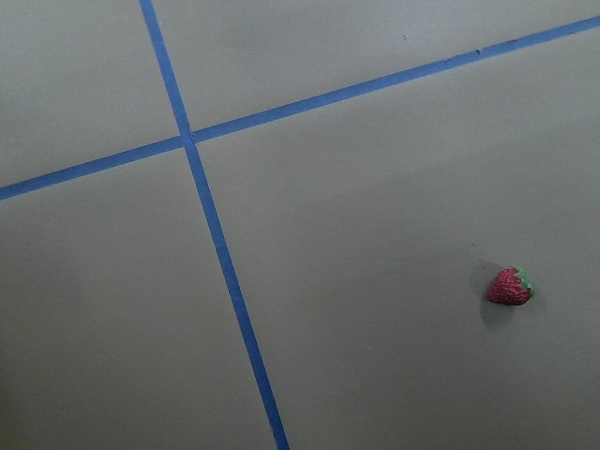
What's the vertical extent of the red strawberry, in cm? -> 3.0 centimeters
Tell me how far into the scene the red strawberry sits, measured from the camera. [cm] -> 35.4 centimeters
